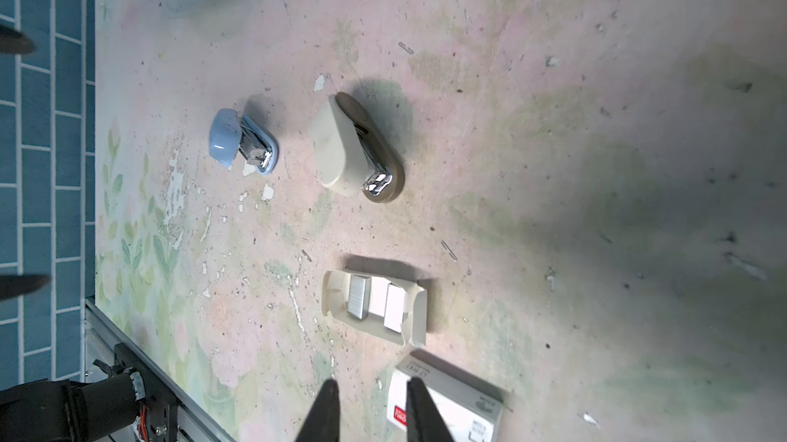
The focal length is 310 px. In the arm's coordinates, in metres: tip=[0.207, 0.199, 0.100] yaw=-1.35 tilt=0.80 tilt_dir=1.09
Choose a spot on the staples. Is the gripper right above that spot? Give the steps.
Staples: at (359, 301)
Going straight down, the gripper lands at: (469, 321)
Gap right in the picture ≈ -0.068 m
Gap up in the picture ≈ 0.002 m
Picture right, in the arm's axes = (cos(yaw), sin(yaw)) = (cos(-1.35), sin(-1.35)) = (0.219, -0.976)
Picture up, in the arm's axes = (-sin(yaw), cos(yaw)) = (0.976, 0.219)
Move = gap right × picture right + gap up × picture up = -0.068 × (0.219, -0.976) + 0.002 × (0.976, 0.219) = (-0.013, 0.067) m
Target = tip + move = (0.207, 0.199) + (-0.013, 0.067) = (0.194, 0.266) m
Length of the move = √((-0.013)² + 0.067²) = 0.068 m
Lined up (within 0.02 m)? 0.068 ≥ 0.02, so no
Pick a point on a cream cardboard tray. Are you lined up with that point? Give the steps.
Cream cardboard tray: at (416, 315)
Going straight down, the gripper lands at: (469, 321)
Gap right in the picture ≈ -0.023 m
Gap up in the picture ≈ 0.003 m
Picture right, in the arm's axes = (cos(yaw), sin(yaw)) = (cos(-1.35), sin(-1.35)) = (0.219, -0.976)
Picture up, in the arm's axes = (-sin(yaw), cos(yaw)) = (0.976, 0.219)
Move = gap right × picture right + gap up × picture up = -0.023 × (0.219, -0.976) + 0.003 × (0.976, 0.219) = (-0.002, 0.023) m
Target = tip + move = (0.207, 0.199) + (-0.002, 0.023) = (0.205, 0.222) m
Length of the move = √((-0.002)² + 0.023²) = 0.023 m
Lined up (within 0.02 m)? 0.023 ≥ 0.02, so no
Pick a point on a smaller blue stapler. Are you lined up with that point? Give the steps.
Smaller blue stapler: at (239, 140)
Going straight down, the gripper lands at: (469, 321)
Gap right in the picture ≈ -0.155 m
Gap up in the picture ≈ 0.104 m
Picture right, in the arm's axes = (cos(yaw), sin(yaw)) = (cos(-1.35), sin(-1.35)) = (0.219, -0.976)
Picture up, in the arm's axes = (-sin(yaw), cos(yaw)) = (0.976, 0.219)
Move = gap right × picture right + gap up × picture up = -0.155 × (0.219, -0.976) + 0.104 × (0.976, 0.219) = (0.068, 0.174) m
Target = tip + move = (0.207, 0.199) + (0.068, 0.174) = (0.275, 0.373) m
Length of the move = √(0.068² + 0.174²) = 0.187 m
Lined up (within 0.02 m)? 0.187 ≥ 0.02, so no
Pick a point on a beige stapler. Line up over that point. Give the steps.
Beige stapler: at (352, 147)
Going straight down, the gripper lands at: (469, 321)
Gap right in the picture ≈ -0.045 m
Gap up in the picture ≈ 0.084 m
Picture right, in the arm's axes = (cos(yaw), sin(yaw)) = (cos(-1.35), sin(-1.35)) = (0.219, -0.976)
Picture up, in the arm's axes = (-sin(yaw), cos(yaw)) = (0.976, 0.219)
Move = gap right × picture right + gap up × picture up = -0.045 × (0.219, -0.976) + 0.084 × (0.976, 0.219) = (0.072, 0.062) m
Target = tip + move = (0.207, 0.199) + (0.072, 0.062) = (0.279, 0.261) m
Length of the move = √(0.072² + 0.062²) = 0.095 m
Already lined up (within 0.02 m)? 0.095 ≥ 0.02, so no
